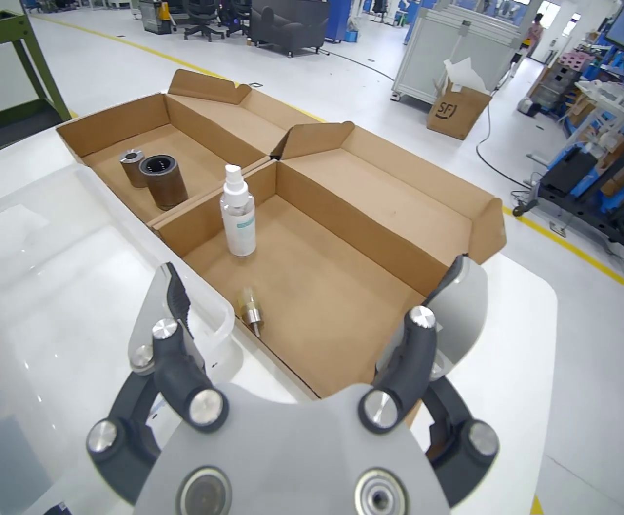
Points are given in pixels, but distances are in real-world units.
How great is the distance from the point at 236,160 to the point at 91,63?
3.357m

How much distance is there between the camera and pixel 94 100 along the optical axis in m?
1.769

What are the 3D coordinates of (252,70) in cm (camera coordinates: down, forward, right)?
(-198.6, 250.1, -57.2)

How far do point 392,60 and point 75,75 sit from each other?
4.138 m

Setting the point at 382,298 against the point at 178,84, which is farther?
the point at 178,84

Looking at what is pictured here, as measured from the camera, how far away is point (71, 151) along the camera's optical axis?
0.348 meters

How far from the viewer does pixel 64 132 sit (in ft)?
1.241

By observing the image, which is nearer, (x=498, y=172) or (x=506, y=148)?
(x=498, y=172)

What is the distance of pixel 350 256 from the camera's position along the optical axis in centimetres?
36.3

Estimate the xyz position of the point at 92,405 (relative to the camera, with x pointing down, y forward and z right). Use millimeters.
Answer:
(159, 221, -215)

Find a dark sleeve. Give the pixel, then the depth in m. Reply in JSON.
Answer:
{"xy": [163, 180], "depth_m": 0.325}

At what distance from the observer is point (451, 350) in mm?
84

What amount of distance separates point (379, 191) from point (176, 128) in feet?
1.508

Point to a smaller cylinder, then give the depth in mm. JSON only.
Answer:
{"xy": [131, 166], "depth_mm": 358}

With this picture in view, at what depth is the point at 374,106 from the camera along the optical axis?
89.73 inches

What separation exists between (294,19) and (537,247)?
3.463m

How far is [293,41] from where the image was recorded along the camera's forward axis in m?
2.836

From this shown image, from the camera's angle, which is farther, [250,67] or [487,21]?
[250,67]

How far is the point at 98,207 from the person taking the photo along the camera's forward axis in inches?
12.62
